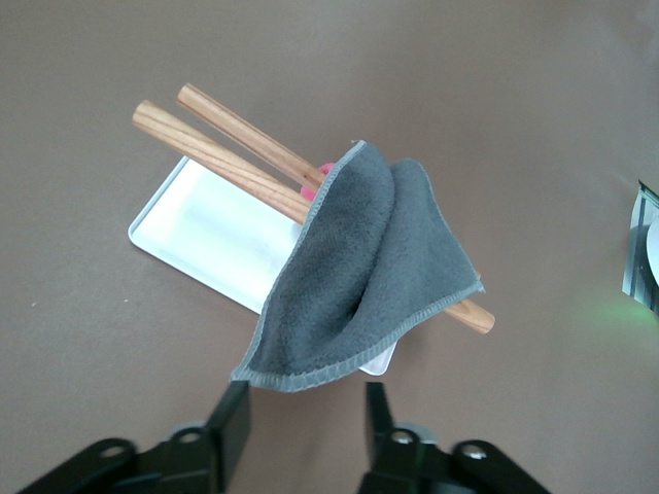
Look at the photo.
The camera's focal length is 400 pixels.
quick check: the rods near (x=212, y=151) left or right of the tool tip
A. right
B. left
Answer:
B.
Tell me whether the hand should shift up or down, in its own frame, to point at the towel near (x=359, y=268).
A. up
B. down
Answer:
A.
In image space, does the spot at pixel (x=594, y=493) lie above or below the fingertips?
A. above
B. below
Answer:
B.
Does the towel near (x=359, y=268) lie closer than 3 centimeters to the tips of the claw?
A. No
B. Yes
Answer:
A.
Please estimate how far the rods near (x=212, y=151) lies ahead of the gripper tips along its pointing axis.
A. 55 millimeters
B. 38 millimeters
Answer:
A.
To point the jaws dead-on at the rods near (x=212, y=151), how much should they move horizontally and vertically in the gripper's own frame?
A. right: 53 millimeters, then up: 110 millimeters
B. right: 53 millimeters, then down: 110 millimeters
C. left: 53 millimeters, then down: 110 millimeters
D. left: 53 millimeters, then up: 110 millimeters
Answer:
D.
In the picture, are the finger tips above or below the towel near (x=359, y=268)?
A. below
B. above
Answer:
A.
